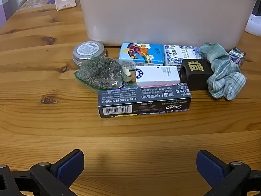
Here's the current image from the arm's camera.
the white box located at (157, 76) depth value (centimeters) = 26.2
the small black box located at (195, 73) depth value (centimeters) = 24.3
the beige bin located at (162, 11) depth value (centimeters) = 25.1
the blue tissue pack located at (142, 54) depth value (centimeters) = 27.7
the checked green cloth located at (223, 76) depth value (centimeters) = 22.4
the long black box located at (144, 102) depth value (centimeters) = 22.4
